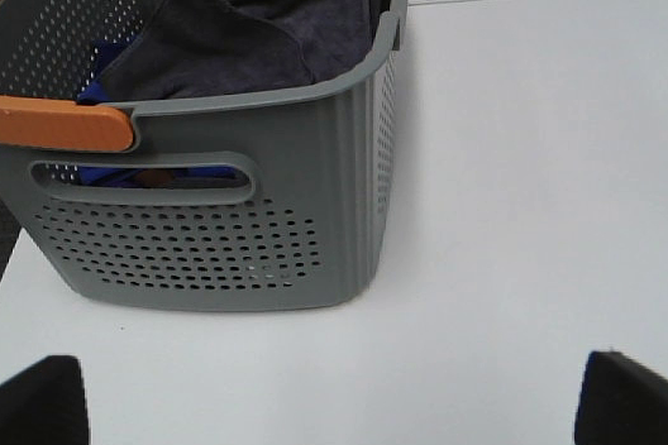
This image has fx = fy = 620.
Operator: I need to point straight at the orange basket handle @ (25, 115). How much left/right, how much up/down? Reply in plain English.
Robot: Jog 14.1 centimeters to the left and 2.0 centimeters up.
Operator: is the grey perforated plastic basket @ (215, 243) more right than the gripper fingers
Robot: No.
